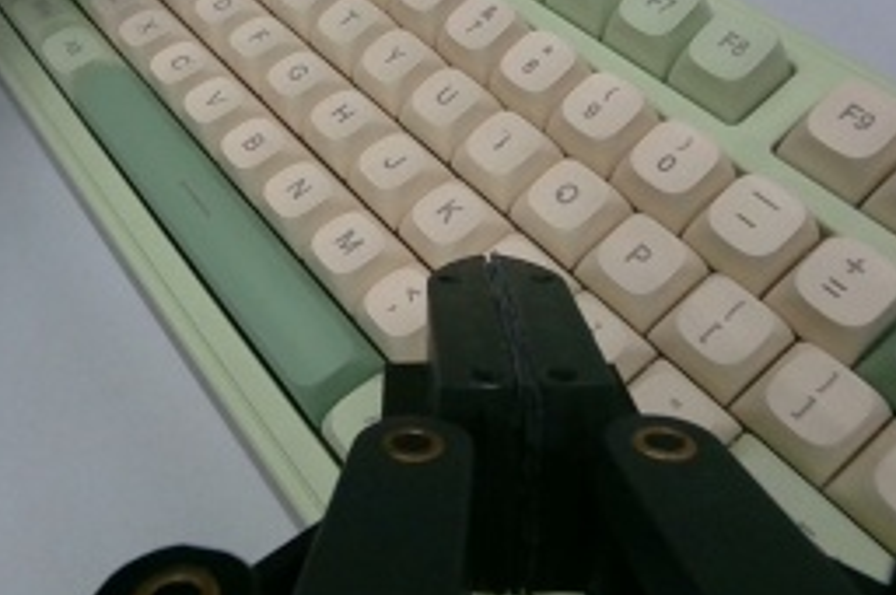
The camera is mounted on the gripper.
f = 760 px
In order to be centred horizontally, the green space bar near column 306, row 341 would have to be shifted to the right.
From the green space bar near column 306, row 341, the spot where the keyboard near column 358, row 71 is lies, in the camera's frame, 0.7 centimetres right, 6.1 centimetres up and 3.5 centimetres forward.
